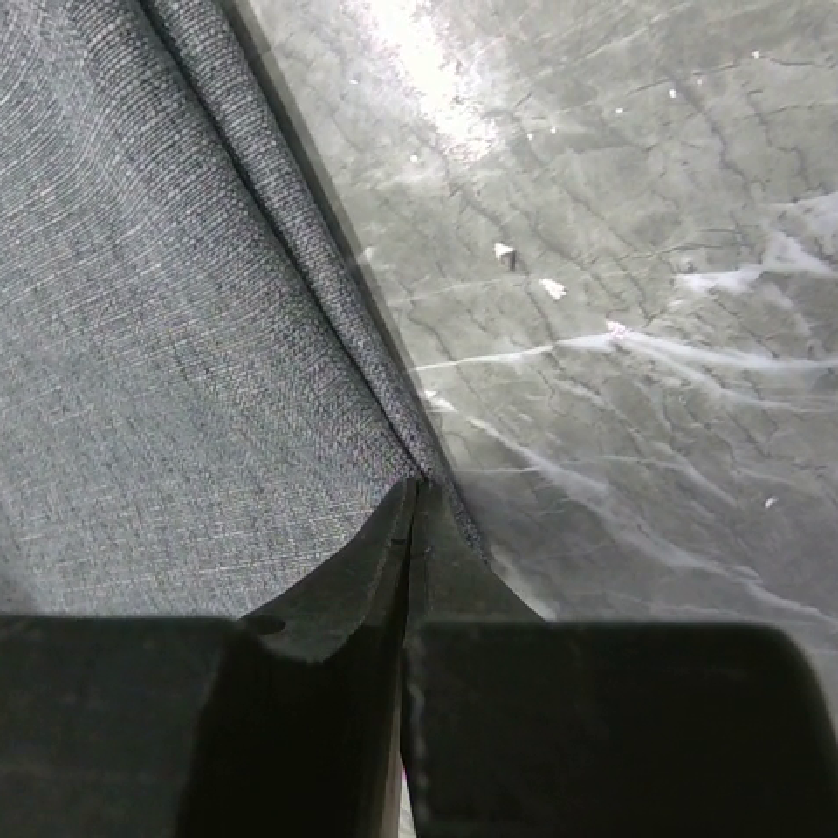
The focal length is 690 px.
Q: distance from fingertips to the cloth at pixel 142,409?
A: roughly 0.084 m
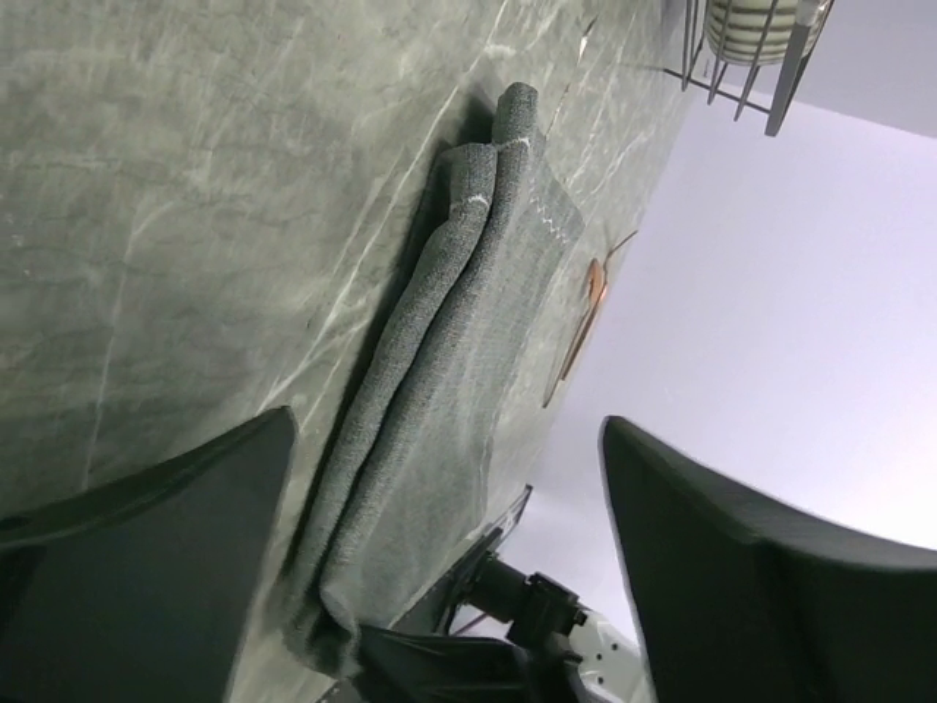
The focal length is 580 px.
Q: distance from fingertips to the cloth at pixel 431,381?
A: roughly 0.072 m
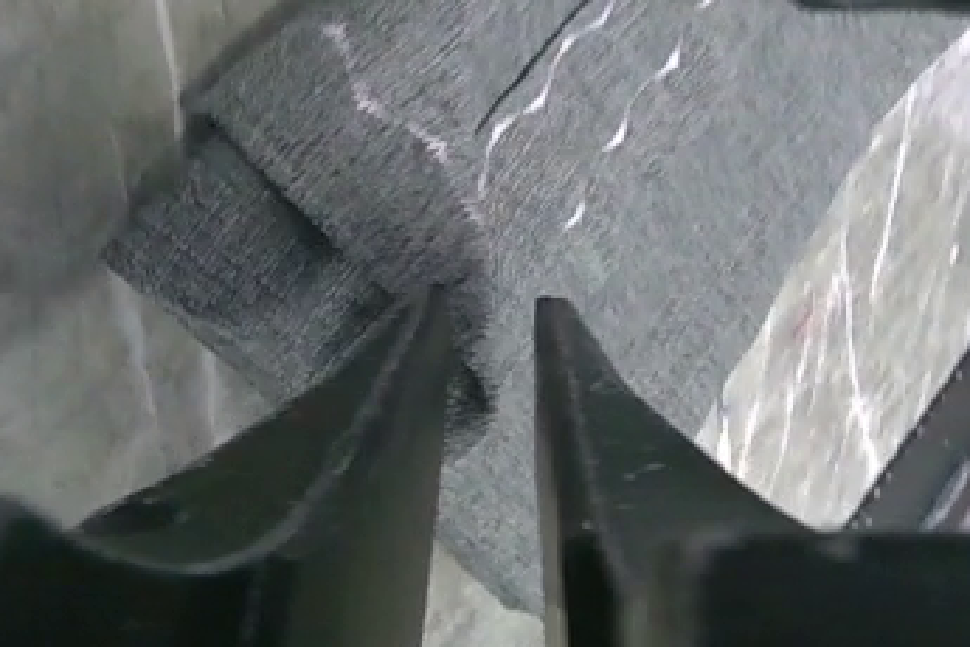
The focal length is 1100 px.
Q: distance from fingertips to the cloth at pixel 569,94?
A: roughly 0.079 m
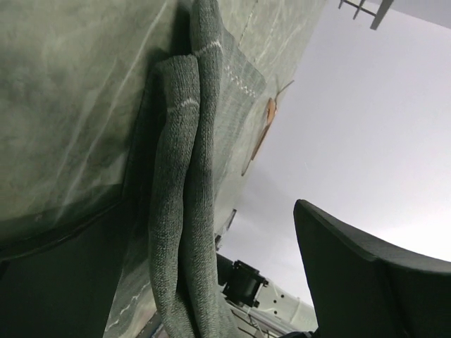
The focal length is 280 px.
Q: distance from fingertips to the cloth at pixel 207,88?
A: roughly 0.060 m
